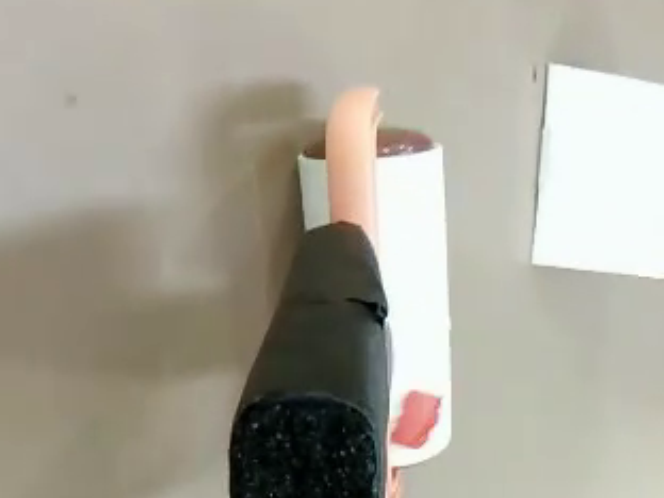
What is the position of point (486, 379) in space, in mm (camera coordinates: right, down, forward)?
(74, 61, 359)

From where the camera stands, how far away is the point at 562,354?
16.81 inches

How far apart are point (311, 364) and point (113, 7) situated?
133 mm

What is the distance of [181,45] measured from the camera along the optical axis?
21.0 centimetres

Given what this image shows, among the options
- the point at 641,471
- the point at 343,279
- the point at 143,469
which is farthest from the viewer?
the point at 641,471

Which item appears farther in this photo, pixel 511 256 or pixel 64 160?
pixel 511 256

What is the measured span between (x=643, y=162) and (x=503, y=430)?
0.513 ft

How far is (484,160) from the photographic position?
0.34 m

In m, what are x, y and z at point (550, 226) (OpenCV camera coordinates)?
(0.110, -0.012, 0.379)

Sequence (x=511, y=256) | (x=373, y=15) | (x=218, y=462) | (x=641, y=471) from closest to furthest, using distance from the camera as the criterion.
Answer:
(x=218, y=462) → (x=373, y=15) → (x=511, y=256) → (x=641, y=471)

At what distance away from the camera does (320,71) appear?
25.4cm

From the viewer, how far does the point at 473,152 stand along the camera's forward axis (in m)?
0.33

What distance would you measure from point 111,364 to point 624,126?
0.29m

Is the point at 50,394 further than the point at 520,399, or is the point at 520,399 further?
the point at 520,399

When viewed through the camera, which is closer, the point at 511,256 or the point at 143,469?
the point at 143,469

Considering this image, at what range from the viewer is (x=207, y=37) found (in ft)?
0.71

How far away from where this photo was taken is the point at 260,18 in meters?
0.23

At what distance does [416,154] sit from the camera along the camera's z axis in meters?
0.21

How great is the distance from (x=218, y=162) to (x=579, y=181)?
22.2 cm

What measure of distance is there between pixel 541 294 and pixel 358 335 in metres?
0.30

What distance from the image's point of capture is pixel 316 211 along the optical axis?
0.25 meters

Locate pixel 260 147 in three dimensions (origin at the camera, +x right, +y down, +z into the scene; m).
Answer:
(-0.022, -0.031, 0.236)

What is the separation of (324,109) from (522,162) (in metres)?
0.14
